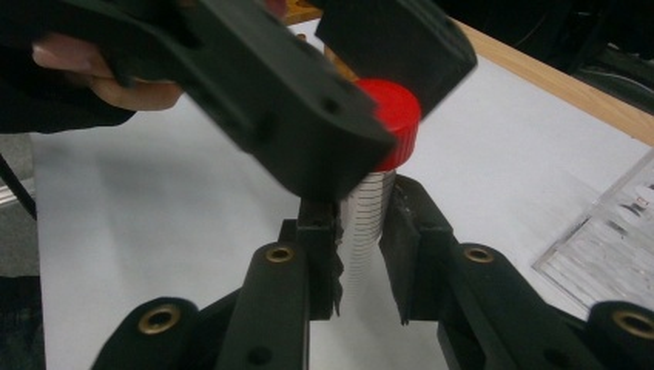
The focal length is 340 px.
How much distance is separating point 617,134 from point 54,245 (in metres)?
0.50

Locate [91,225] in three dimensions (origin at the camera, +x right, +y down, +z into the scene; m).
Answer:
(-0.176, 0.031, 0.250)

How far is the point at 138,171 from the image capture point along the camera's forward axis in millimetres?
288

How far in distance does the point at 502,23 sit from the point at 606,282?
140.5 cm

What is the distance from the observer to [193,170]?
291 mm

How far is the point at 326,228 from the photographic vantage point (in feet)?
0.25

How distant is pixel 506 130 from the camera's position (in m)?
0.34

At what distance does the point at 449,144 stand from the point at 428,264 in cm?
26.8

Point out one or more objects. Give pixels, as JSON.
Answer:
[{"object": "cap", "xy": [389, 122]}]

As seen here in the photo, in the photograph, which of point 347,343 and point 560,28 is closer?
point 347,343

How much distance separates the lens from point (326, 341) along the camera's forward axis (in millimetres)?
200

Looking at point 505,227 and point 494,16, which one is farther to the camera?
point 494,16

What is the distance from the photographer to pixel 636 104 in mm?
1410

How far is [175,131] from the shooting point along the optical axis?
32.4 cm

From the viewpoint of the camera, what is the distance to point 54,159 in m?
0.29

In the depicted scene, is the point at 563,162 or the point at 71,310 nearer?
the point at 71,310

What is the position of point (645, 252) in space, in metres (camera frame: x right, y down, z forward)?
(0.164, 0.035, 0.172)

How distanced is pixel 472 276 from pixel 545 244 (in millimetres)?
230
